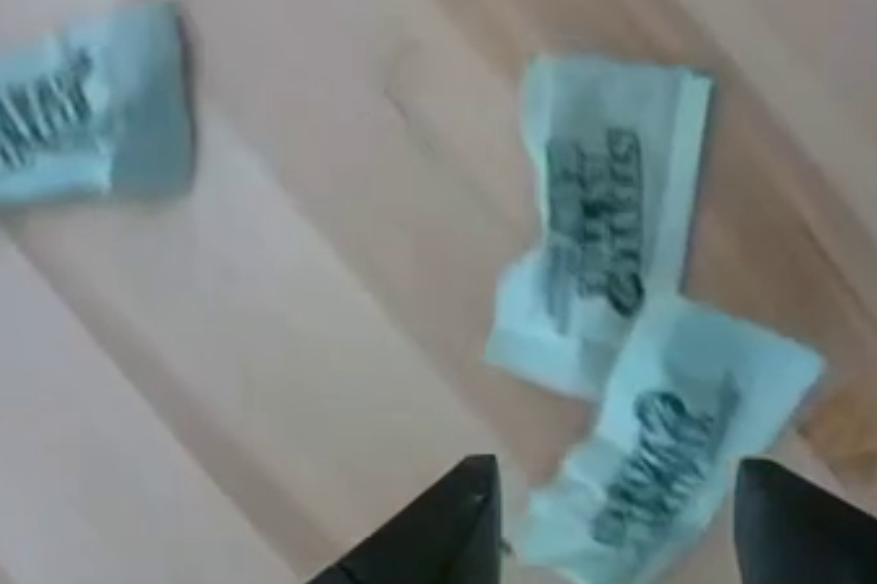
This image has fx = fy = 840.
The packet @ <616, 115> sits 2.9 in from the gripper's fingertips.
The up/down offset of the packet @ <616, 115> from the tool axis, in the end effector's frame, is 1.7 in up.
